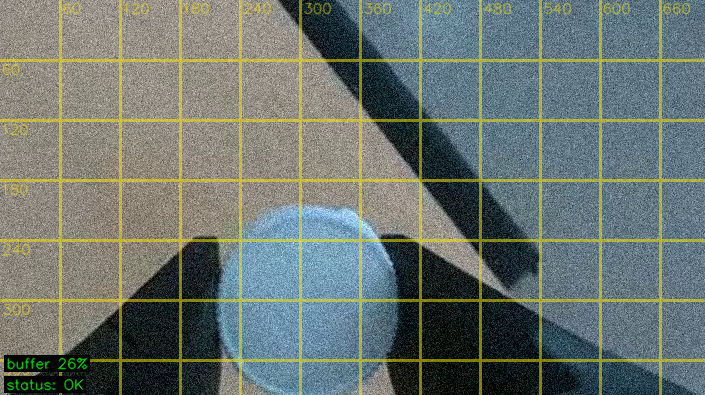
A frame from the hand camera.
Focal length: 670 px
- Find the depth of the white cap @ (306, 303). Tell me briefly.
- Close to 3.7 inches.
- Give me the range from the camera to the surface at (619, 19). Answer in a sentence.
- The surface at (619, 19) sits about 51.8 inches away.
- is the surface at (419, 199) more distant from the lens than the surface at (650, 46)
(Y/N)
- N.
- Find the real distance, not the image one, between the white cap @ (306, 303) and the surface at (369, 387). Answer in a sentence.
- That's roughly 3.7 inches.
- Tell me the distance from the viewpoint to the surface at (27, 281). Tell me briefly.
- Maybe 6.2 inches.
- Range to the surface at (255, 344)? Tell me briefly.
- Close to 3.6 inches.
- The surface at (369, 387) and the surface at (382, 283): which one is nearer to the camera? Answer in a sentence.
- The surface at (382, 283) is closer to the camera.
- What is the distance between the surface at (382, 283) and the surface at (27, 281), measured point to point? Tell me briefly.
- Approximately 4.1 inches.
